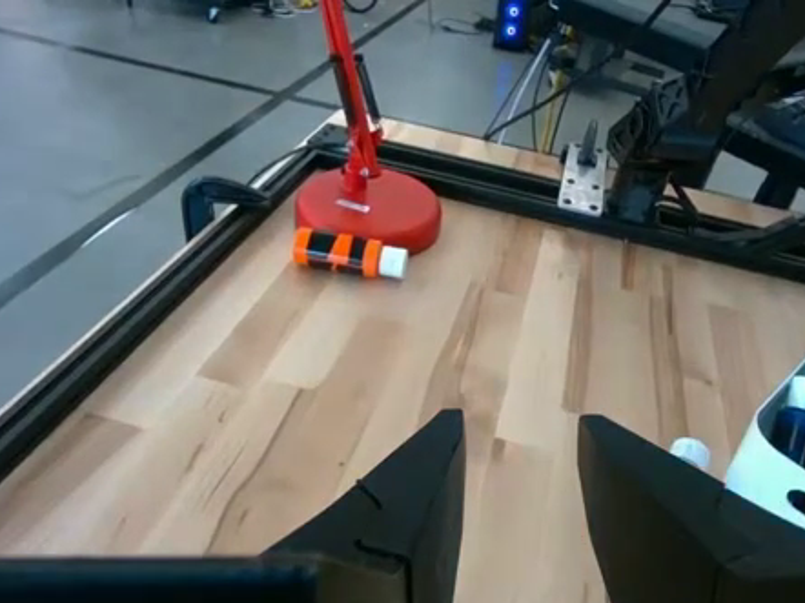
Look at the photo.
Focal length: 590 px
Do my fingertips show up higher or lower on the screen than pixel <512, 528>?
Higher.
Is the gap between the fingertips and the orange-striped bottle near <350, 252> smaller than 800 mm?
Yes.
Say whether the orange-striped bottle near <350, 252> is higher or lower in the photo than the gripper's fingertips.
Higher.
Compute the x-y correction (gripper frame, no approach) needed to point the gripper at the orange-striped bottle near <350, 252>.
Left 117 mm, then down 55 mm.
